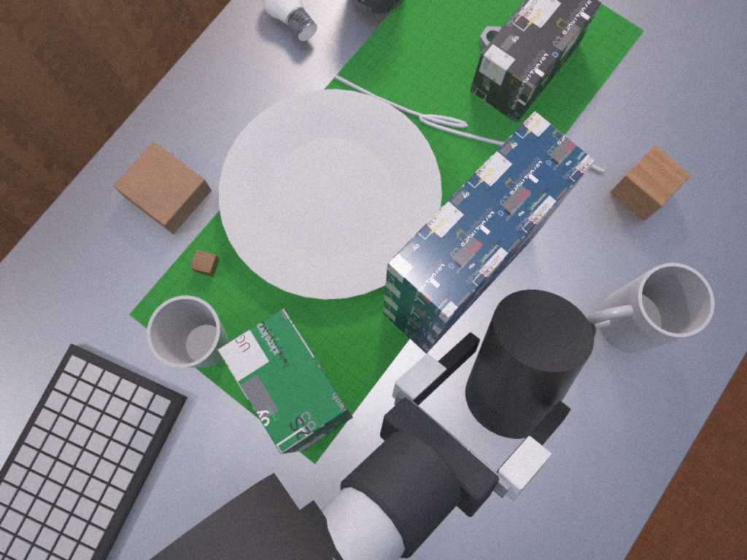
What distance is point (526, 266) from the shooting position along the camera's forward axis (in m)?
0.71

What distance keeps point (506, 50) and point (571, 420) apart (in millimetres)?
379

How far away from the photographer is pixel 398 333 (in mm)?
694

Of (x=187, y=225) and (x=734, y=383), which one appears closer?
(x=187, y=225)

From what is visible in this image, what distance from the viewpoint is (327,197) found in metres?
0.72

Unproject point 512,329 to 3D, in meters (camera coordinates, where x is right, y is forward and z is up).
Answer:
(0.115, 0.557, -0.041)

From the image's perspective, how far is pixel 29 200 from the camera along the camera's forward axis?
40.91 inches

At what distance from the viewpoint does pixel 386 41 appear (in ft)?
2.54

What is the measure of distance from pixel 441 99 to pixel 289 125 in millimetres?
173

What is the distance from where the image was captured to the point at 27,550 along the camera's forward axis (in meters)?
0.63

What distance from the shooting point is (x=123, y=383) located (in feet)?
2.18

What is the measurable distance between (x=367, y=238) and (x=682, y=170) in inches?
12.98

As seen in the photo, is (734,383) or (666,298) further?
(734,383)

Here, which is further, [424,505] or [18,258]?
[18,258]

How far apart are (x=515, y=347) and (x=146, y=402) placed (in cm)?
36.3

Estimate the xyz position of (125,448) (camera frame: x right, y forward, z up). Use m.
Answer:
(-0.240, 0.653, -0.164)

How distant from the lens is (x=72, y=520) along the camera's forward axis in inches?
25.01
